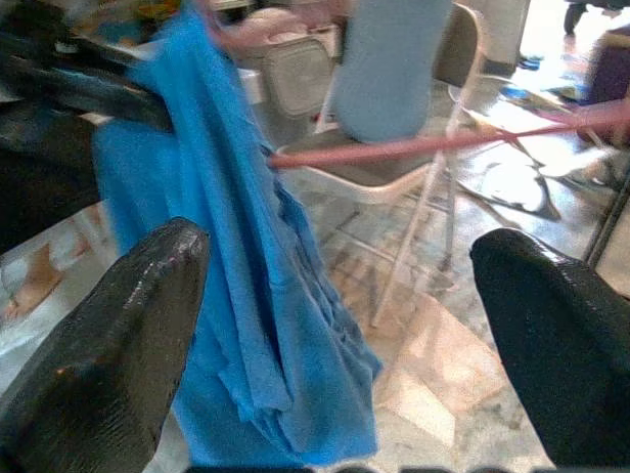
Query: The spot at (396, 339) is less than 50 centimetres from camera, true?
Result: Nope
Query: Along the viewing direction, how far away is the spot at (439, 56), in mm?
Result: 980 millimetres
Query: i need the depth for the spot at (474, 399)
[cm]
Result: 92.7 centimetres
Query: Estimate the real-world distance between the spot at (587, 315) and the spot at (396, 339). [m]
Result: 1.043 metres
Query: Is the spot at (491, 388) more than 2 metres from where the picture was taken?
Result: Nope
